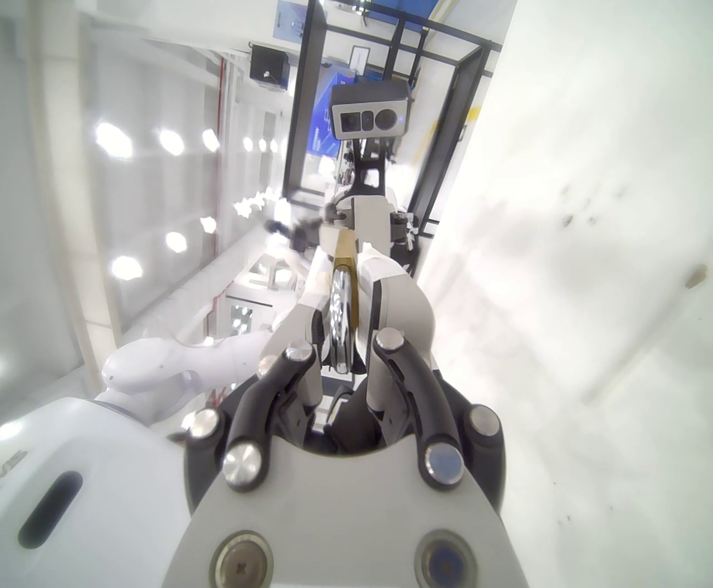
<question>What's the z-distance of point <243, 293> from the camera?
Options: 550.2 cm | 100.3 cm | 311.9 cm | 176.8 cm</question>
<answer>550.2 cm</answer>
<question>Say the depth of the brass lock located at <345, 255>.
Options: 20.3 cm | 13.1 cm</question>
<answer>13.1 cm</answer>
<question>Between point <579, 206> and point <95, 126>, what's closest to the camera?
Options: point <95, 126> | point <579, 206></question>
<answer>point <579, 206></answer>
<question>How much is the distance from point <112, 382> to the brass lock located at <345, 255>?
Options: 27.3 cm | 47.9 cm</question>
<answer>47.9 cm</answer>
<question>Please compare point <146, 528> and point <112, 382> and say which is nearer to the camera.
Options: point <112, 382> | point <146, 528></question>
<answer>point <146, 528></answer>
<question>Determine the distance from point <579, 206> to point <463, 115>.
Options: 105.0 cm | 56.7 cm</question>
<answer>105.0 cm</answer>
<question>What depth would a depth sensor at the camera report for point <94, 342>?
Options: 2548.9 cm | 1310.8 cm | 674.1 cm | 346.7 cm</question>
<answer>346.7 cm</answer>
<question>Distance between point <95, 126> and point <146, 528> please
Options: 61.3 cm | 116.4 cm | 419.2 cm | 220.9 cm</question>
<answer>419.2 cm</answer>
